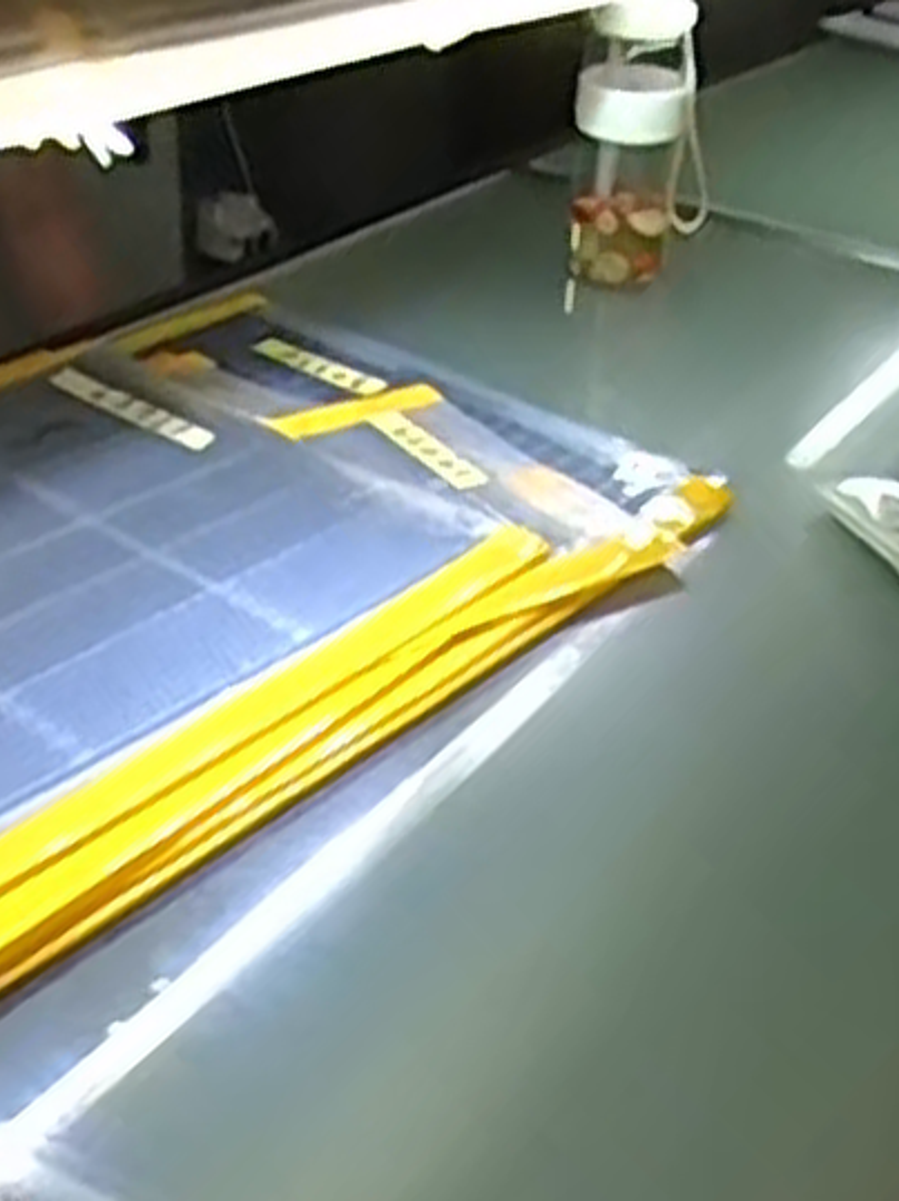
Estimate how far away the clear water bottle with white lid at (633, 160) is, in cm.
116.8
